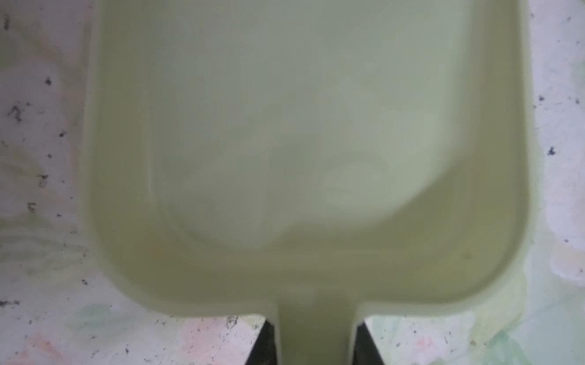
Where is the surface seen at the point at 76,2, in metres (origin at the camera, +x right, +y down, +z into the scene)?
(-0.080, -0.063, 0.114)

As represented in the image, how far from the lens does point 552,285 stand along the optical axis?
0.143 metres

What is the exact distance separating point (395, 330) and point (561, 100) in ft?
0.414

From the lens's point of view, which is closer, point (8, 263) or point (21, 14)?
point (21, 14)

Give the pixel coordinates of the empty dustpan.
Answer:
[309,113]

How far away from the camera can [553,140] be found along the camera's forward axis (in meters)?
0.128

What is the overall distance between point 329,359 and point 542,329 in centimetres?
14.1

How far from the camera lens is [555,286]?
14.3 centimetres

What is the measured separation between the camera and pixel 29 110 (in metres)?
0.122

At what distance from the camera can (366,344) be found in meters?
0.081

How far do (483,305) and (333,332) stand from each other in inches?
4.29

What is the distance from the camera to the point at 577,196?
0.134 metres

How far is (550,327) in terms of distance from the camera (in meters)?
0.148

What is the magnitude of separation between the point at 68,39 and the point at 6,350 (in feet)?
0.416

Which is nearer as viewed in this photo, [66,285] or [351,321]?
[351,321]

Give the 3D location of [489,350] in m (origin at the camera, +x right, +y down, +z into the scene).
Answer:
(0.101, 0.080, 0.150)

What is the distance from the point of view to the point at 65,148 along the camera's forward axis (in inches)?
4.92

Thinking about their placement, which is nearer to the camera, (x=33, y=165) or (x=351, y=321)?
(x=351, y=321)
